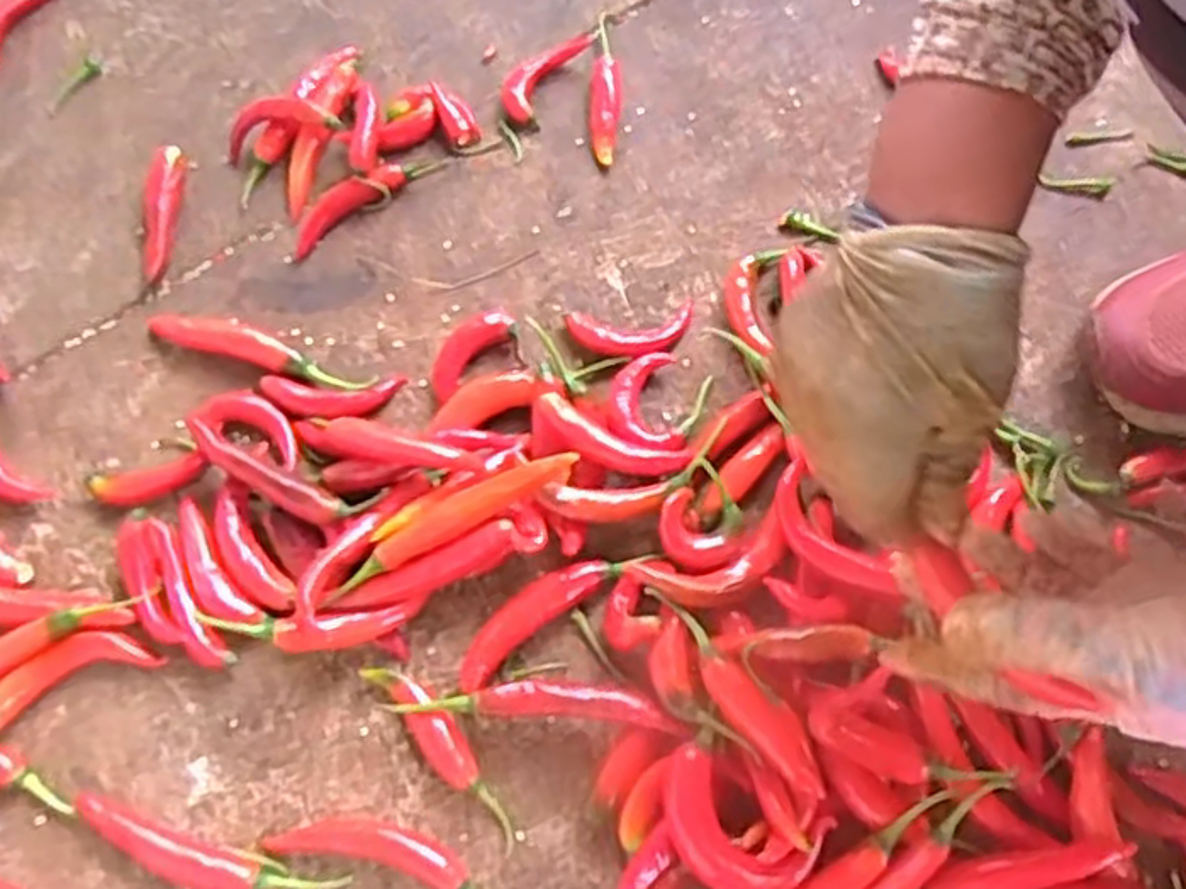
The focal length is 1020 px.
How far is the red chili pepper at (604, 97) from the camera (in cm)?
62.6
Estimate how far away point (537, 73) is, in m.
0.622
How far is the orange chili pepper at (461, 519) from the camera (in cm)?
49.6
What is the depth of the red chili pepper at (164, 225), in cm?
59.6
